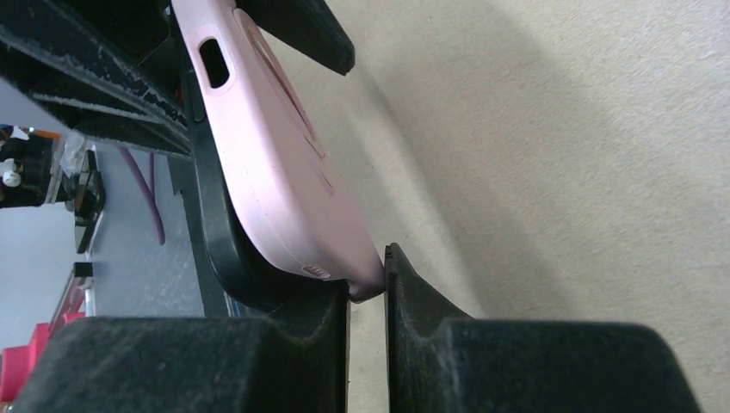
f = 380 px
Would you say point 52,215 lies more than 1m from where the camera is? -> Yep
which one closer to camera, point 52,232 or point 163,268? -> Point 163,268
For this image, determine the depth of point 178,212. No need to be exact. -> 0.40m
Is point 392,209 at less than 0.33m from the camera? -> Yep
